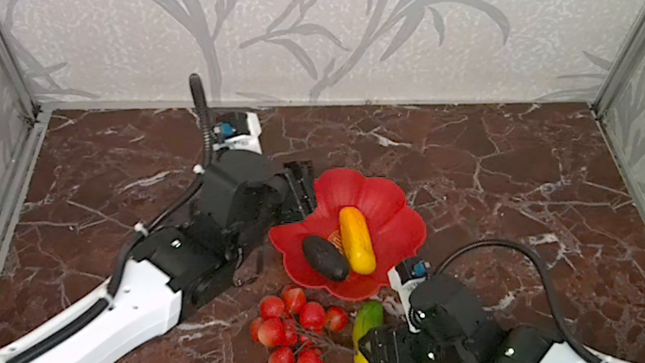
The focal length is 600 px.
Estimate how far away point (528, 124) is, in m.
1.217
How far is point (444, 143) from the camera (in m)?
1.187
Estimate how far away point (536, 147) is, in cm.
118.5
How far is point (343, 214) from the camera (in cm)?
102.9
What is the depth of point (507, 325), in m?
0.679
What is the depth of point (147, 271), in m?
0.553
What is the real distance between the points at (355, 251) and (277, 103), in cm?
41.5
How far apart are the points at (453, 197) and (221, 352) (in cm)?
49.5
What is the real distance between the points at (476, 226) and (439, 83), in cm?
33.5
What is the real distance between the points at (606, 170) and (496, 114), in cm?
23.0
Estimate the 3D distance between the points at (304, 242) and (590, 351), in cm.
49.1
